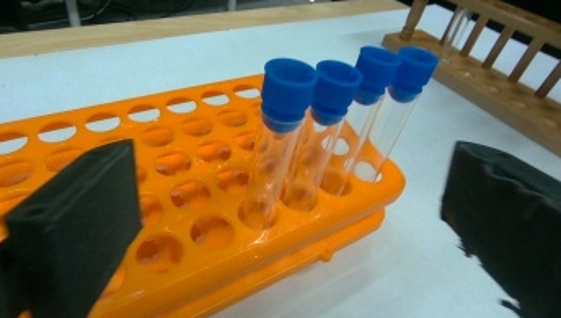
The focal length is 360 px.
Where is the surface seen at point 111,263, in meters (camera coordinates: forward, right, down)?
(0.075, -0.036, 0.023)

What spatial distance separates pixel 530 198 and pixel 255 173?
8.9 cm

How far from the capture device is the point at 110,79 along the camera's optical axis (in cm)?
29.9

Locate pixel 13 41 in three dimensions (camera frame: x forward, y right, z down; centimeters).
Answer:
(35.2, -28.3, -12.5)

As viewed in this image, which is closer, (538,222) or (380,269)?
(538,222)

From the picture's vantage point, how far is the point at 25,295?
0.059 meters

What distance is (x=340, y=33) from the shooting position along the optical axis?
1.486 feet

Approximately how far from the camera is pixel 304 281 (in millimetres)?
192

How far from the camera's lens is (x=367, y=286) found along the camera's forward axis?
0.197 m

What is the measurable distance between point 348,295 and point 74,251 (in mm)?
158

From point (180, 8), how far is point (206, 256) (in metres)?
2.094

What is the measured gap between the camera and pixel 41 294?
0.195ft

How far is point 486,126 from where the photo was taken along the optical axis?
1.120ft

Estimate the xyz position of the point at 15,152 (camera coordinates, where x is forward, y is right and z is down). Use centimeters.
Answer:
(15.9, -12.6, -0.3)

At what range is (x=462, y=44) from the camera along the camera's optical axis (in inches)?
19.23

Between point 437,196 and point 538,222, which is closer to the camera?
point 538,222

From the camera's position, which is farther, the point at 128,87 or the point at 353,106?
the point at 128,87

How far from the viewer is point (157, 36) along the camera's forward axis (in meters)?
0.413

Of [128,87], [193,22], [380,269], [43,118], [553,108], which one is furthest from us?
[193,22]

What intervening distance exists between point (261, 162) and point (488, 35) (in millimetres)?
537

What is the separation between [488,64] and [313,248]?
34.0 centimetres

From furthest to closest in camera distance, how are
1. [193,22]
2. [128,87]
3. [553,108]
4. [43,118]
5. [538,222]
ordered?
[193,22]
[553,108]
[128,87]
[43,118]
[538,222]

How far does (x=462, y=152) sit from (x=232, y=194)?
0.336 ft
